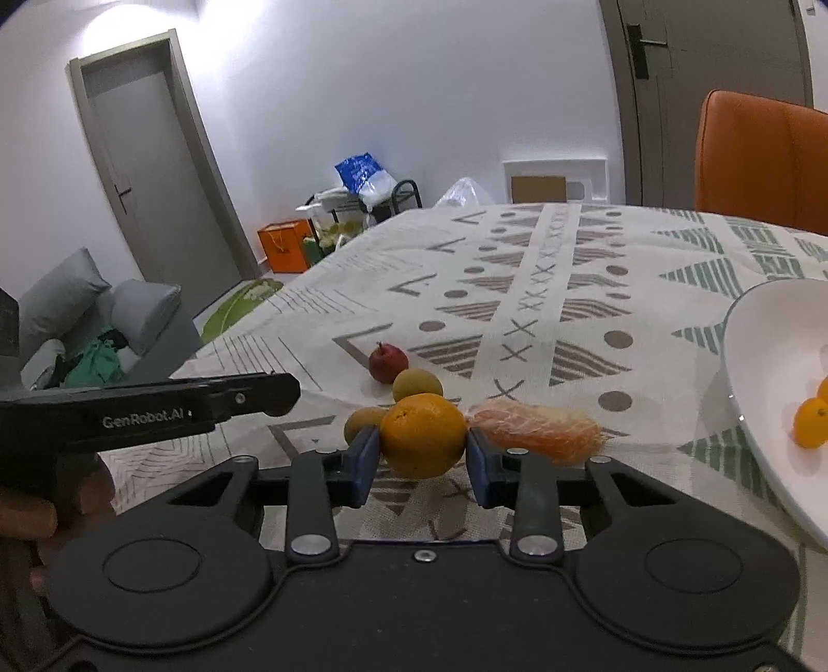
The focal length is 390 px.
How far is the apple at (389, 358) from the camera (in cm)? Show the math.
Real span ≈ 2.4 cm
Edges: (372, 376), (399, 348)
Span in the image = √((399 - 372)² + (376 - 348)²) = 39 px
Distance from the camera = focal length · real span / span in the image = 390 · 2.4 / 39 = 24.0 cm
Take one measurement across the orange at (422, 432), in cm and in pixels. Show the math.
Real span ≈ 3.0 cm
Edges: (418, 394), (428, 477)
Span in the image = √((428 - 418)² + (477 - 394)²) = 84 px
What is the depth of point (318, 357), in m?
0.28
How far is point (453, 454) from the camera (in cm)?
12.7
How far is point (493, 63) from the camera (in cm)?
127.5
